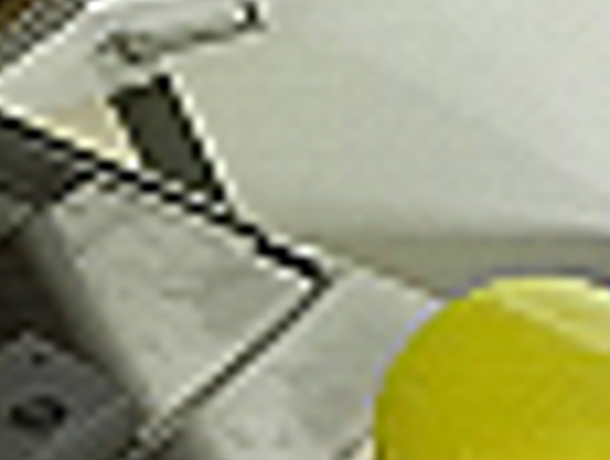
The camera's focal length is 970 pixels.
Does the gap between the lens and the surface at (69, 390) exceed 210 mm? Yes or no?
Yes

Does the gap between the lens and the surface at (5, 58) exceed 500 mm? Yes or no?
Yes

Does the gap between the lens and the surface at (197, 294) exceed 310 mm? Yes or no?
Yes

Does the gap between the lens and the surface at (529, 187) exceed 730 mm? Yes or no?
Yes

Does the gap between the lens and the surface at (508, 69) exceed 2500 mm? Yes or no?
No

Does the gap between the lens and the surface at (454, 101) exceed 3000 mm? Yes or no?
No

